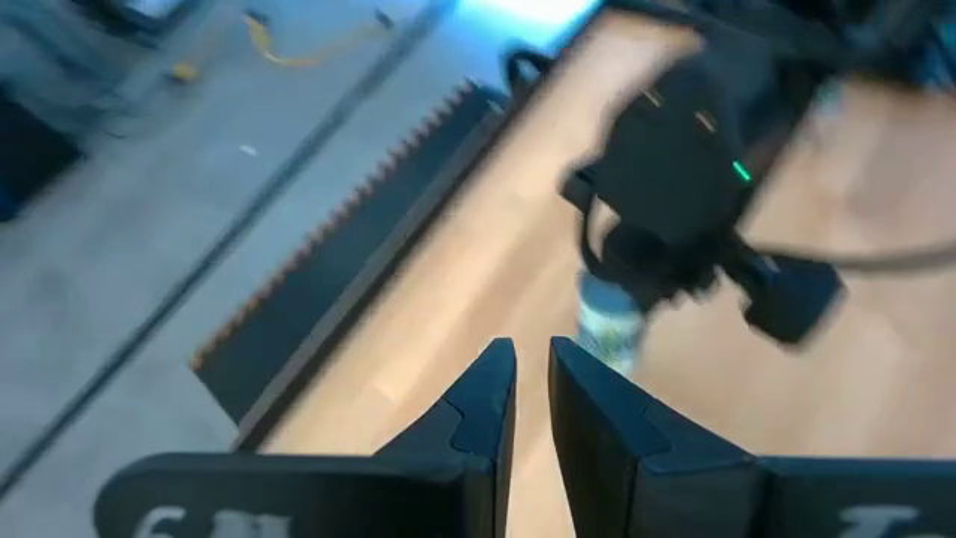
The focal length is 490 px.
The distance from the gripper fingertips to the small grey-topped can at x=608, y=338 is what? Looks like 30.3cm.
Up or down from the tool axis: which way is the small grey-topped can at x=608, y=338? It's down.
